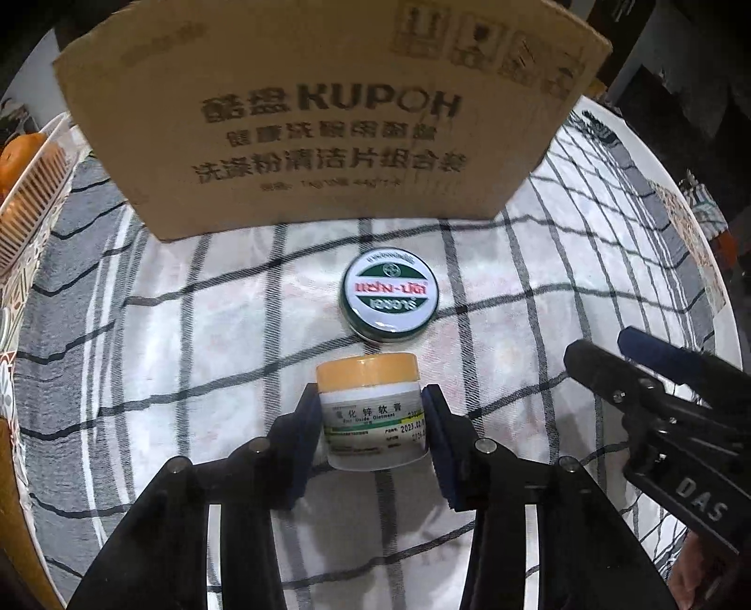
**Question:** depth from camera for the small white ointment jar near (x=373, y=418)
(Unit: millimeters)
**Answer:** Its depth is about 91 mm.

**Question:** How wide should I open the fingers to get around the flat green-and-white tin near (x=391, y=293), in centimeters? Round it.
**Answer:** Best guess: 5 cm.

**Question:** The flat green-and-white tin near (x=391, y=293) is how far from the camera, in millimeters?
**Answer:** It's roughly 134 mm from the lens.

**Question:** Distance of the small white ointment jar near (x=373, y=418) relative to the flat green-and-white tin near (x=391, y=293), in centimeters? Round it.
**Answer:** Roughly 6 cm in a straight line.

